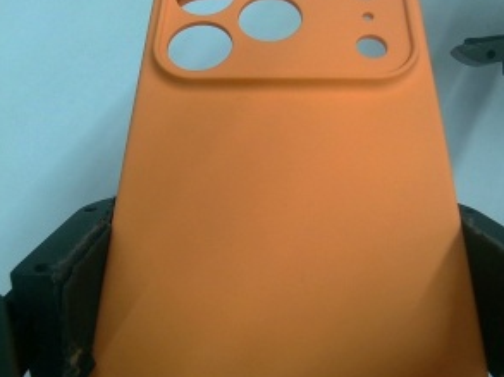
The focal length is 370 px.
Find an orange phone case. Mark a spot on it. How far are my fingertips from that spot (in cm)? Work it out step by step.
Where the fingertips would meet: at (271, 219), depth ≈ 11.4 cm
Orange phone case: at (288, 290), depth ≈ 6.9 cm
Forward = object depth - fingertip depth = 6.9 - 11.4 = -4.5 cm
Right of the fingertips ≈ -0.1 cm
Down from the fingertips ≈ 1.0 cm
Straight-line distance = sqrt(forward^2 + right^2 + down^2) = sqrt((-4.5)^2 + (-0.1)^2 + 1.0^2) = 4.6 cm
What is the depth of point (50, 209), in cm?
17.8
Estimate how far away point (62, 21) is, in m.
0.21
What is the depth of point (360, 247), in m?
0.07
